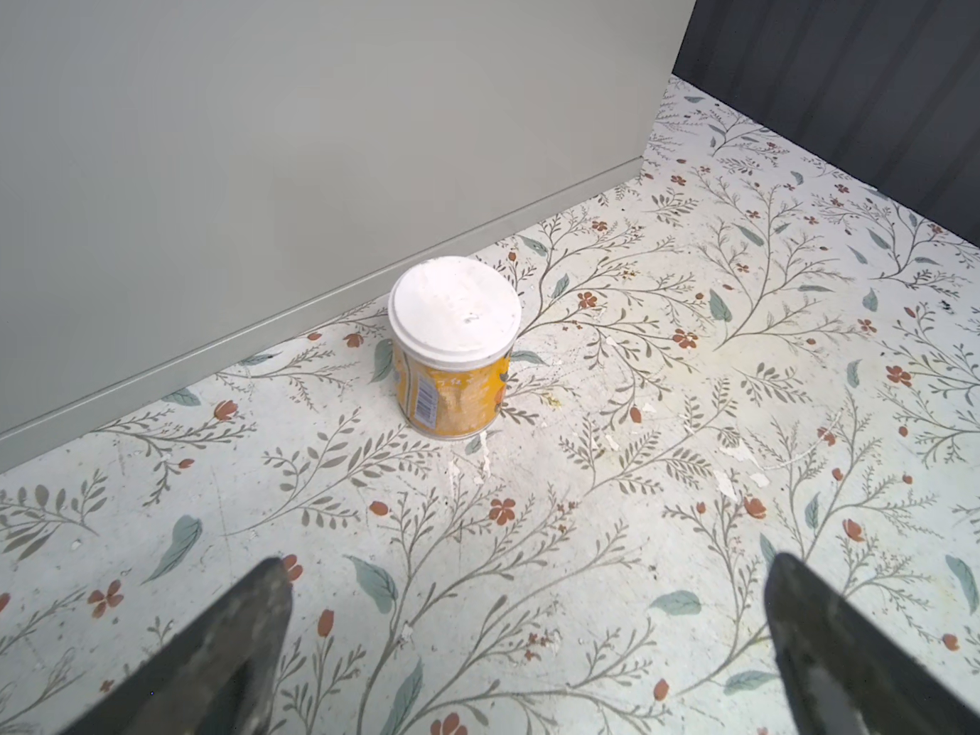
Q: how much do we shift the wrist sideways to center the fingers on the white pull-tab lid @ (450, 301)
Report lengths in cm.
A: 3.4 centimetres to the left
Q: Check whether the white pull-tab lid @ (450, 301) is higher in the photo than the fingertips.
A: yes
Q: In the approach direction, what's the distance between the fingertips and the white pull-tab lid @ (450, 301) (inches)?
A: 6.0 inches
